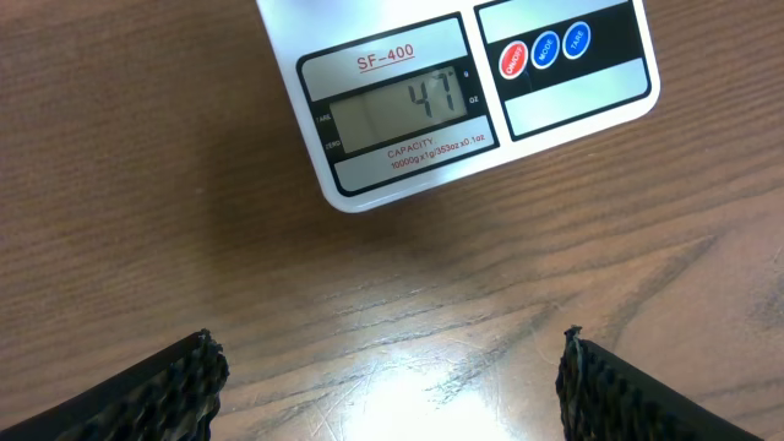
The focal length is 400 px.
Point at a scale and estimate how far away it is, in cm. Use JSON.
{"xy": [439, 87], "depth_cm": 15.4}
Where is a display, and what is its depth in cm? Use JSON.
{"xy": [418, 103], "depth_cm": 15.4}
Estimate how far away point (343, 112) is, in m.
0.149
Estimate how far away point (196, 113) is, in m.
0.162
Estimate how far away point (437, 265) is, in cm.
17.1
